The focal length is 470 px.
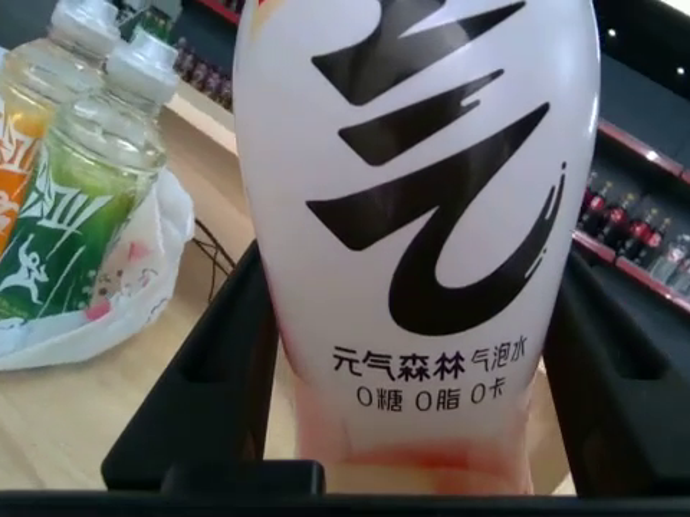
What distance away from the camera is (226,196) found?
0.602 m

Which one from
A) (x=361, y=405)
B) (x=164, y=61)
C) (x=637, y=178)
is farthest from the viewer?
(x=637, y=178)

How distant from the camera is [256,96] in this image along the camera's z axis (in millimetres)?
71

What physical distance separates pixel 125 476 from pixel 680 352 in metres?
2.063

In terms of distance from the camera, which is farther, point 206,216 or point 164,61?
point 206,216

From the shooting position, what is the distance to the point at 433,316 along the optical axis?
7.7 cm

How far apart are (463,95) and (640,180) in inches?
79.37

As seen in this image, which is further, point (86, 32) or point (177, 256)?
point (177, 256)

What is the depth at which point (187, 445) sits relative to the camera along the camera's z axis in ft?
0.223

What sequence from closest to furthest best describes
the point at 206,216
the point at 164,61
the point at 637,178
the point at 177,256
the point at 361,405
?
the point at 361,405 < the point at 164,61 < the point at 177,256 < the point at 206,216 < the point at 637,178

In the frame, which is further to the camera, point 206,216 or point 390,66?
point 206,216

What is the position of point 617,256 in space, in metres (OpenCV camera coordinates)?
(0.990, -0.007, 1.654)

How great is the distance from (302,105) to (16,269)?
0.311m

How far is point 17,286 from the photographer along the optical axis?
306mm

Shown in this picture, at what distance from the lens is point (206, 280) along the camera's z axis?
55.7cm

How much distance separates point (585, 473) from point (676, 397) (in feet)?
0.070

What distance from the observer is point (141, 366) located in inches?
15.01

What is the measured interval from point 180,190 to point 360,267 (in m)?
0.385

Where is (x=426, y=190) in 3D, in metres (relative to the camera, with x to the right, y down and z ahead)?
(0.012, -0.010, 0.068)

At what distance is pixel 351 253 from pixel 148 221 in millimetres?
362

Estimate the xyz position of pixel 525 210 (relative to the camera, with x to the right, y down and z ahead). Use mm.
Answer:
(28, -7, 71)

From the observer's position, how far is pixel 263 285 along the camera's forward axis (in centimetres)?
10.0

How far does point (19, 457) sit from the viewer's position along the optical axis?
269 mm
